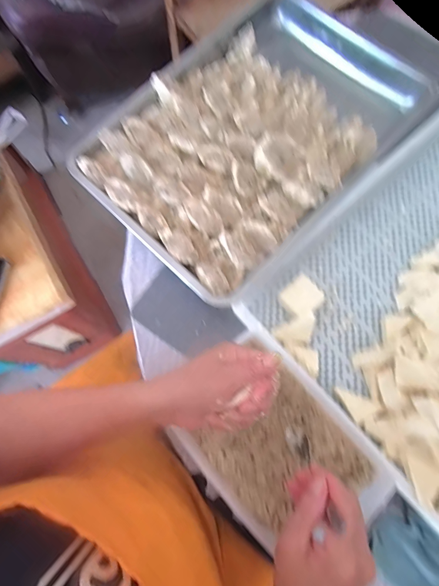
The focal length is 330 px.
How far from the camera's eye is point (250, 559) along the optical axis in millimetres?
401

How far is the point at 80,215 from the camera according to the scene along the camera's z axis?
124.5 centimetres

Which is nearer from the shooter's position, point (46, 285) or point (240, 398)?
point (240, 398)

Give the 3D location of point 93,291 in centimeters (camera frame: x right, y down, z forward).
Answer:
(-44.3, -0.6, 114.3)

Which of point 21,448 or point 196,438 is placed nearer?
point 21,448

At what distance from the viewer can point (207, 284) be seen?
43.8 centimetres

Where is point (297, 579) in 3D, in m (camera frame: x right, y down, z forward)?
(0.063, 0.233, 0.271)

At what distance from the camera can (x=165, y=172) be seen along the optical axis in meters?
0.482

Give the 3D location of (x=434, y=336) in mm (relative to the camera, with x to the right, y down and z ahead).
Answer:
(265, 54, 417)

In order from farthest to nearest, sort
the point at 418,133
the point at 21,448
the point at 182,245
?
the point at 418,133 > the point at 182,245 > the point at 21,448

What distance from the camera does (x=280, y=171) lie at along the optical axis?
0.472 m

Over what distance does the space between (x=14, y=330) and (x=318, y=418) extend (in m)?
0.560

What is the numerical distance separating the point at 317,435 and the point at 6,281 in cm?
59.4

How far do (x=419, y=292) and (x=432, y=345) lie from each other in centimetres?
7.1

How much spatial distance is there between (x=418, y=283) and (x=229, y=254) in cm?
25.3

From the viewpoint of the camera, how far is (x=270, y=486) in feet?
1.247

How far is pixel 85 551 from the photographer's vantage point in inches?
8.34

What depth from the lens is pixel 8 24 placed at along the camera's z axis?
1.003 metres

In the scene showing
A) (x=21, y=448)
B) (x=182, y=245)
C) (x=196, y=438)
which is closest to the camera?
(x=21, y=448)

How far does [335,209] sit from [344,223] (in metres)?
0.043

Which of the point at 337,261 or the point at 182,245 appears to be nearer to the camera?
the point at 182,245

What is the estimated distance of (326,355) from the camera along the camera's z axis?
0.456 m

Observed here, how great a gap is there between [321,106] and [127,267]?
0.395 metres
